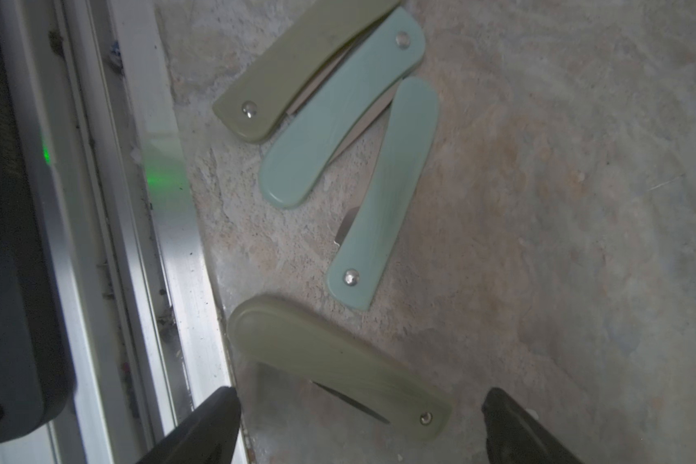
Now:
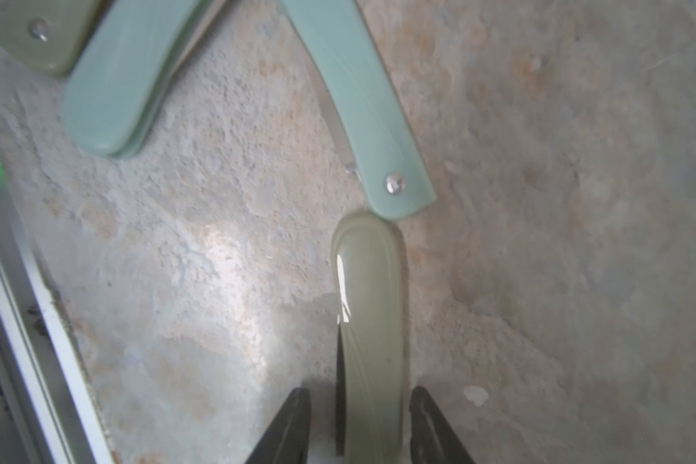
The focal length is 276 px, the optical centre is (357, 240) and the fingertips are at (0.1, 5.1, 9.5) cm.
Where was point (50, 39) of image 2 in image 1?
[256, 117]
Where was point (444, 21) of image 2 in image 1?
[523, 140]
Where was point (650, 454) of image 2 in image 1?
out of view
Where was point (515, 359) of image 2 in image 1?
[558, 389]
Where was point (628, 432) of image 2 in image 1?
[632, 451]
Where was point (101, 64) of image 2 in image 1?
[291, 140]
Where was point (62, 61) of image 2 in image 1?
[260, 133]
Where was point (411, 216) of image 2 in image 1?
[492, 275]
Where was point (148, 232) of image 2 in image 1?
[300, 268]
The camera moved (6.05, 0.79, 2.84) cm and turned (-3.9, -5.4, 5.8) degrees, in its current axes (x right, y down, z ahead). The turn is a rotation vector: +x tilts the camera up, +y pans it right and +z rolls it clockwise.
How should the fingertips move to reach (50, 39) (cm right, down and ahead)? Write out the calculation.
Same point in image 1: (256, 117)
Lens distortion: small
With the camera's turn undone = (256, 117) rotated by (3.9, 5.4, -5.8) degrees = (269, 108)
Disparity in x = 269 - 50 = 219 px
Pixels from centre = 269 - 357 = -88 px
Depth = (focal length × move right - pixels from centre × move ahead) / disparity = (276 × 6.05 - (-88) × 2.84) / 219 = (1669.8 - (-249.92)) / 219 = 1919.72 / 219 = 8.8 cm
Right of the camera ≈ -9.8 cm
Down from the camera ≈ -6.0 cm
Offset = (right, down, depth) - fingertips = (-9.8, -6.0, 8.8) - (0.1, 5.1, 9.5) = (-9.9, -11.1, -0.7) cm
Between the fingers? no
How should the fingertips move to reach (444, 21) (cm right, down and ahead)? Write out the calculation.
Same point in image 1: (523, 140)
Lens distortion: small
With the camera's turn undone = (523, 140) rotated by (3.9, 5.4, -5.8) degrees = (553, 91)
Disparity in x = 553 - 444 = 109 px
Pixels from centre = 553 - 357 = 196 px
Depth = (focal length × move right - pixels from centre × move ahead) / disparity = (276 × 6.05 - 196 × 2.84) / 109 = (1669.8 - 556.64) / 109 = 1113.16 / 109 = 10.2 cm
Right of the camera ≈ 3.2 cm
Down from the camera ≈ -7.6 cm
Offset = (right, down, depth) - fingertips = (3.2, -7.6, 10.2) - (0.1, 5.1, 9.5) = (3.1, -12.7, 0.7) cm
Between the fingers? no
